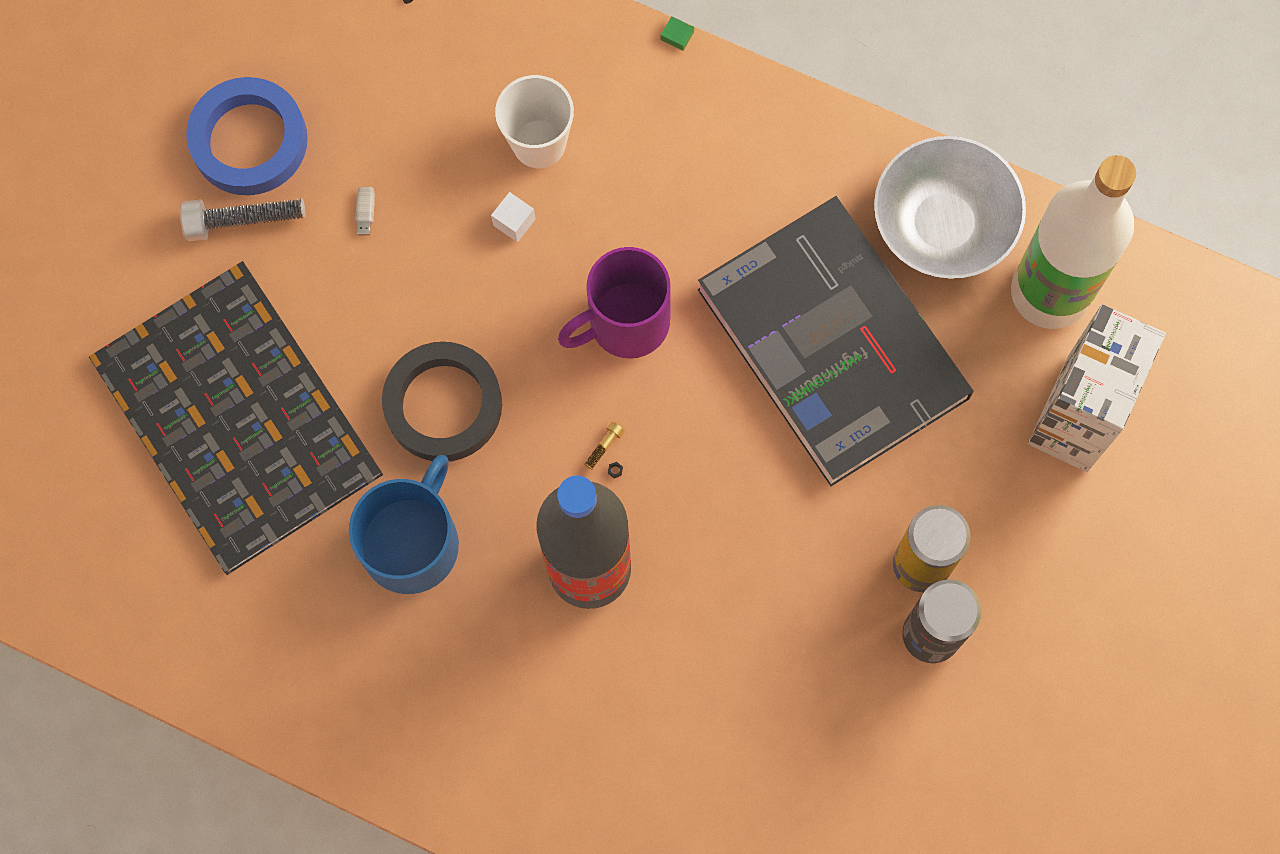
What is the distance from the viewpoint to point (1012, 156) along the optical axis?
2895 mm

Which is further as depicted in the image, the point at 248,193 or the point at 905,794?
the point at 248,193

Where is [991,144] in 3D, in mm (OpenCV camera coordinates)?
(480, -386, 2900)

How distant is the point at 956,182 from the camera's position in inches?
79.59

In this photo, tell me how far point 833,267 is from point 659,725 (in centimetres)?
45.3

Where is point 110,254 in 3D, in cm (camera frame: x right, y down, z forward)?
(-50.4, -16.4, 201.9)

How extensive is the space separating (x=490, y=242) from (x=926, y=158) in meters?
0.421

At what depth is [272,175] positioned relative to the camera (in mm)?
2012

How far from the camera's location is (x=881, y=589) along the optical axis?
75.96 inches

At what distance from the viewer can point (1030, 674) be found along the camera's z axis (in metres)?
1.909

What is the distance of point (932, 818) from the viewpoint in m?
1.877

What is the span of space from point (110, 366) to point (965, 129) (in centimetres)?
136.7

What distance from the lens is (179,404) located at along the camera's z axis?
196.6cm

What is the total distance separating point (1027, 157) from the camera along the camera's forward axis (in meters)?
2.895

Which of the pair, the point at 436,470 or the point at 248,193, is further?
the point at 248,193

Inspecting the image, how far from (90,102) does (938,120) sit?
127.4 cm
